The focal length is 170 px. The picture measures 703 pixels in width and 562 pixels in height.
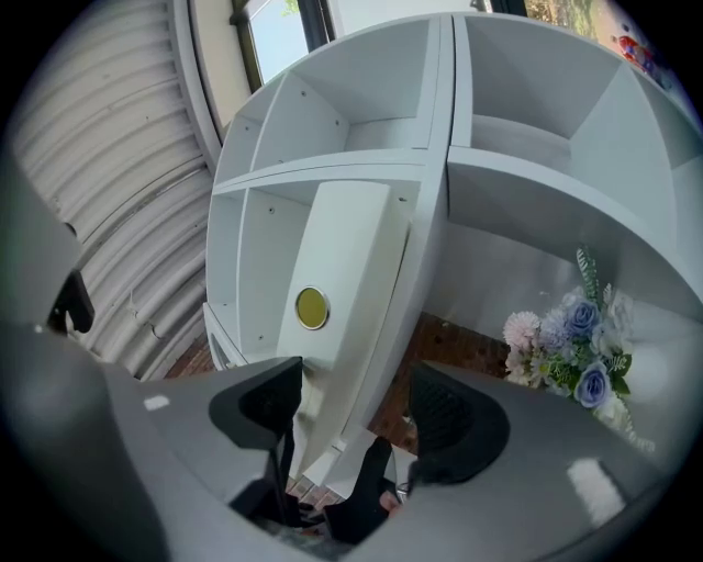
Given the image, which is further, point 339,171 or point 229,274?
point 229,274

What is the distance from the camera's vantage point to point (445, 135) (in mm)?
96

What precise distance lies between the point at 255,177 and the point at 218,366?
0.707 metres

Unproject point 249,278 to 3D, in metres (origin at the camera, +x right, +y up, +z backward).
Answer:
(-0.221, 0.002, -0.316)

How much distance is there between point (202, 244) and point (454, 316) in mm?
1892

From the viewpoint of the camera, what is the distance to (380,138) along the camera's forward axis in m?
0.347

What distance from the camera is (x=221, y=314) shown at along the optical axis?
462mm

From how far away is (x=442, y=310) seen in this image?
766 millimetres

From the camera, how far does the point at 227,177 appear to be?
1.327 feet

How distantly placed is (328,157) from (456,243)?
56.0 cm

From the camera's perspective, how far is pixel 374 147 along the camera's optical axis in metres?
0.359

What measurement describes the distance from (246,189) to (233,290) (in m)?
0.453

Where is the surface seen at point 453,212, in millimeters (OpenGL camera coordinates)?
(149, 101, -219)

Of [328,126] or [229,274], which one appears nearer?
[328,126]

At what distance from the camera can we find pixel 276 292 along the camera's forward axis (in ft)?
1.270

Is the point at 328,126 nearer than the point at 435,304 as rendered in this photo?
Yes

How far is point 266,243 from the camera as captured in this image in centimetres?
32.4

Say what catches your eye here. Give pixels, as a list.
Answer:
- slab (346,274)
